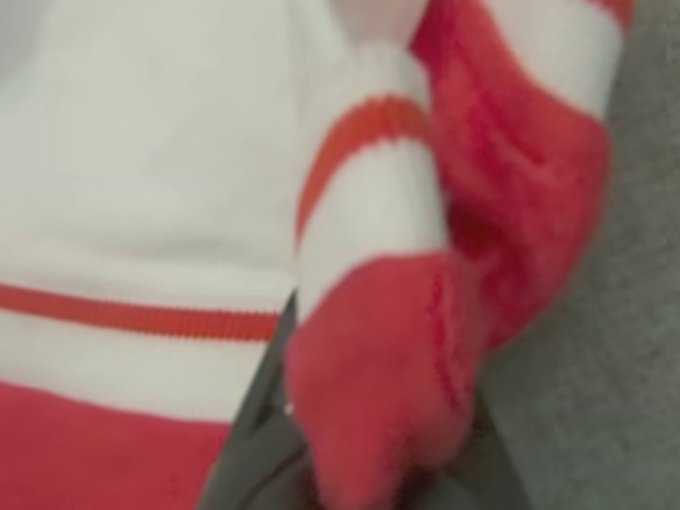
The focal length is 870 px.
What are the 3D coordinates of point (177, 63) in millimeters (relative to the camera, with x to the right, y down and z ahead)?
(-22, -26, 119)

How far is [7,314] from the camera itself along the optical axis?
0.396ft

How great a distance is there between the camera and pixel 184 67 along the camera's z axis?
0.388 ft

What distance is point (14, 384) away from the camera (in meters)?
0.12

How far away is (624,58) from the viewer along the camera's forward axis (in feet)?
0.30

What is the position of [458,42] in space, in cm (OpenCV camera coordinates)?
(1.3, -2.3, 9.5)

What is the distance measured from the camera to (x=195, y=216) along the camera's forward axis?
0.362 feet

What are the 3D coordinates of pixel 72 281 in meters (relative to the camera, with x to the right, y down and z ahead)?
(-0.036, 0.004, 0.117)

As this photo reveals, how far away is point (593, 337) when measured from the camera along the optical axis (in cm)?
8.7

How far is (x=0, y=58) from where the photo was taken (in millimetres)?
138

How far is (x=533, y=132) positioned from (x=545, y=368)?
2.4cm

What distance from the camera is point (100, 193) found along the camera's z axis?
0.387 feet

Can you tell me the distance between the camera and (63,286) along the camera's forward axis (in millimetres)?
117
